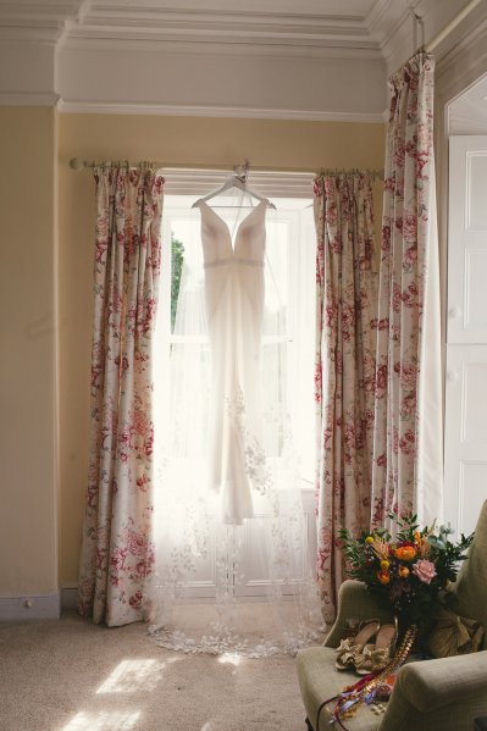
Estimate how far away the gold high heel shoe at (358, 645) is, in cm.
238.9
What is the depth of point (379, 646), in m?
2.314
